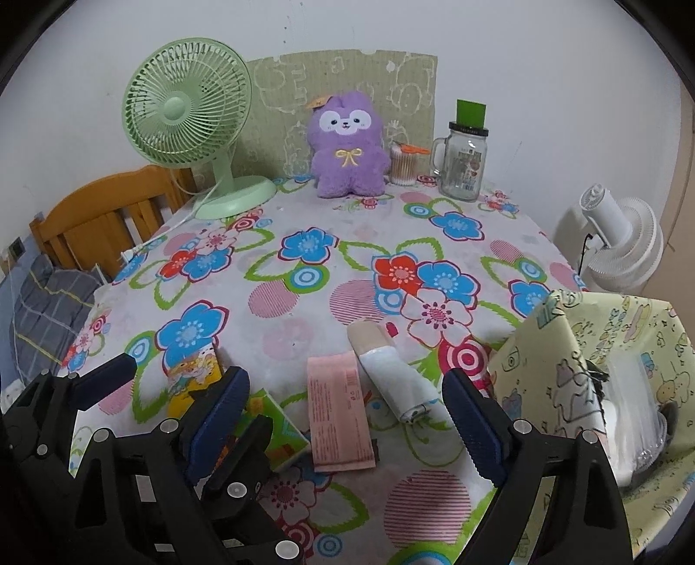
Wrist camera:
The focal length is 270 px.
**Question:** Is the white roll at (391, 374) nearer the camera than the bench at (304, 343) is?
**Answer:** Yes

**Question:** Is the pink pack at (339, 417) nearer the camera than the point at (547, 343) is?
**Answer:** No

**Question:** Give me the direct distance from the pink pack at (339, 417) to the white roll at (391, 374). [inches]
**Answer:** 1.9 in

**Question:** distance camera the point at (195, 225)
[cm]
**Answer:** 40.4 cm

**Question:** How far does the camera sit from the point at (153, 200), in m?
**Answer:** 0.537 m

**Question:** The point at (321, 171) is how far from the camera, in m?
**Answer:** 0.416 m

